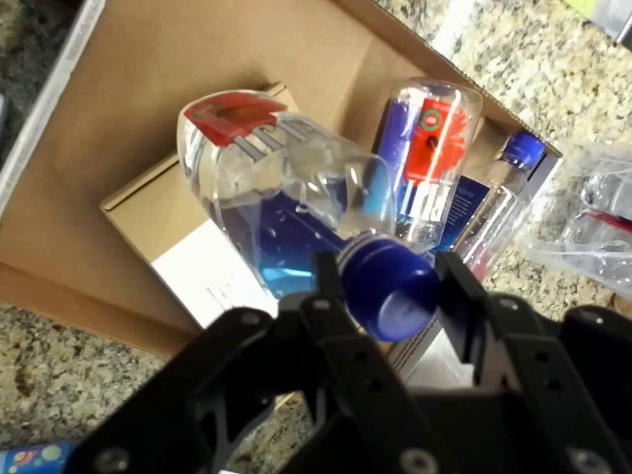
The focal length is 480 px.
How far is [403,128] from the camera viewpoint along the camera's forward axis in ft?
1.277

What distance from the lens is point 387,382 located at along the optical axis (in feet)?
0.299

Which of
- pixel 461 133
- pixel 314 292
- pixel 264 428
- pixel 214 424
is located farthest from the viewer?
pixel 264 428

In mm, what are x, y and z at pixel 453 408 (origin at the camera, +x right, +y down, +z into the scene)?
(26, 33, 93)

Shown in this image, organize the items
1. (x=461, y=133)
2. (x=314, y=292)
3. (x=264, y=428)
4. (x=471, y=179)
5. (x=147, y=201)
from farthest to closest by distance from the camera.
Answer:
(x=264, y=428) > (x=471, y=179) > (x=461, y=133) > (x=147, y=201) > (x=314, y=292)

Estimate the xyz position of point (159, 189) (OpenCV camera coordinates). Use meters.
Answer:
(-0.112, -0.034, 0.342)

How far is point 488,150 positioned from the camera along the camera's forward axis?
468 millimetres

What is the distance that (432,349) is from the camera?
0.497 meters

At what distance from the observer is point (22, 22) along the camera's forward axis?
33.8 centimetres

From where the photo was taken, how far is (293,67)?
0.392m

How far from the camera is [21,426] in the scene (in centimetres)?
43.2

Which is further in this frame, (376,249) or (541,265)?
(541,265)

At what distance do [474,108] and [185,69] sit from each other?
23.4 cm

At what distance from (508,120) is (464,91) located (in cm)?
7.1

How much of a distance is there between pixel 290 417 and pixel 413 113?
0.342 metres

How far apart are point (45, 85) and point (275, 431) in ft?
1.308

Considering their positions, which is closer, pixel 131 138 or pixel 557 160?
pixel 131 138

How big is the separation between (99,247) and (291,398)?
0.842ft

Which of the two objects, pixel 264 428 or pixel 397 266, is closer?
pixel 397 266

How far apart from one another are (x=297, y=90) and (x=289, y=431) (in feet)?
1.185

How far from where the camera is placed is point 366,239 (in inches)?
6.60

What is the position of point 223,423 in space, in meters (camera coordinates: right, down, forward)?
(-0.020, 0.040, 0.102)

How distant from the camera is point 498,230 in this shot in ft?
1.453
